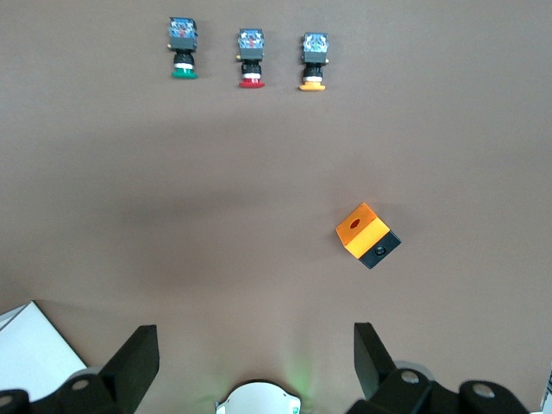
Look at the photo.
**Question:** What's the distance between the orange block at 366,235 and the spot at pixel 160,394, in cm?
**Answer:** 58.3 centimeters

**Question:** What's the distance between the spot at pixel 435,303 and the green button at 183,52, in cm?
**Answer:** 65.7 centimeters

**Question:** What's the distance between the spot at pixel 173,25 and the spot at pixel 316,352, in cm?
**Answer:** 66.0 centimeters

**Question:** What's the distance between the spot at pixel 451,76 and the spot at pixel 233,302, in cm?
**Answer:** 55.5 centimeters

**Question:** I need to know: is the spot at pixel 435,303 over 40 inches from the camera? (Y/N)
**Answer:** N

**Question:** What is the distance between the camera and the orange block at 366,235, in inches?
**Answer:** 21.2 inches

